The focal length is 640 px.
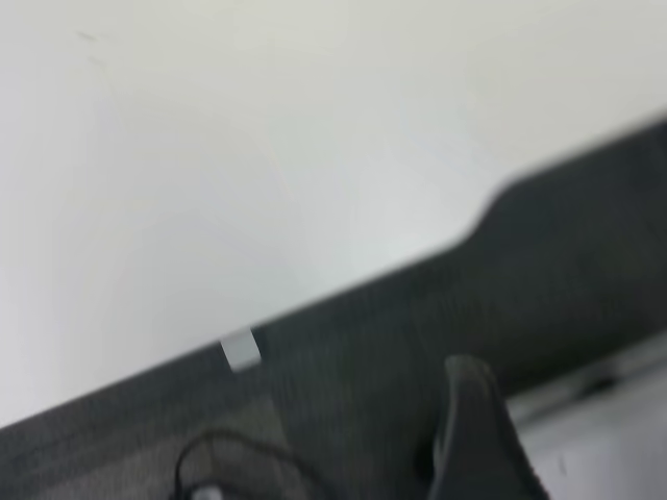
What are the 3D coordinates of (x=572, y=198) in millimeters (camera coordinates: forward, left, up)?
(1447, -523, 134)

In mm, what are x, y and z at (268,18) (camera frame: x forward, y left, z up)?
(467, 52, 174)

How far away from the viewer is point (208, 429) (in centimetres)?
138.3

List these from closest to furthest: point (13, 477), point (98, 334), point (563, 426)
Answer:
point (98, 334), point (563, 426), point (13, 477)

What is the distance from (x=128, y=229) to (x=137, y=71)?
0.379 ft

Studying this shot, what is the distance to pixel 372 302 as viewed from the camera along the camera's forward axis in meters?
1.417

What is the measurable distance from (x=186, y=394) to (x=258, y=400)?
15.8 cm

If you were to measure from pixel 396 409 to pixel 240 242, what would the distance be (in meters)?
1.024

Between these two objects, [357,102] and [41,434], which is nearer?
[357,102]

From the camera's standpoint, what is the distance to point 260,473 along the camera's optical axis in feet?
4.525

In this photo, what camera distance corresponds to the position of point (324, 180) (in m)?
0.455

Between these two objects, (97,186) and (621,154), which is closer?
(97,186)

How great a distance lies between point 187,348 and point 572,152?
0.304 meters

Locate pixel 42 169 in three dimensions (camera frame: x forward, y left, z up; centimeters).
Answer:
(45.8, 21.2, 6.3)

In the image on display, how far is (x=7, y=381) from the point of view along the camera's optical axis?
441 mm

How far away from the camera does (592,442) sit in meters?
0.738

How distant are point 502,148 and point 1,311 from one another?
0.369m

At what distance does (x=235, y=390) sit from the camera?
139.1 centimetres

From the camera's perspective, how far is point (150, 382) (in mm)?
1389

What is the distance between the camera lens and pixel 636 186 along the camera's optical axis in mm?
1459

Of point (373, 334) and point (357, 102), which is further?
point (373, 334)

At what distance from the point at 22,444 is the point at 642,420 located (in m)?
1.222

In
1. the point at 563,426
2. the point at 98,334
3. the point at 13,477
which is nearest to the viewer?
the point at 98,334
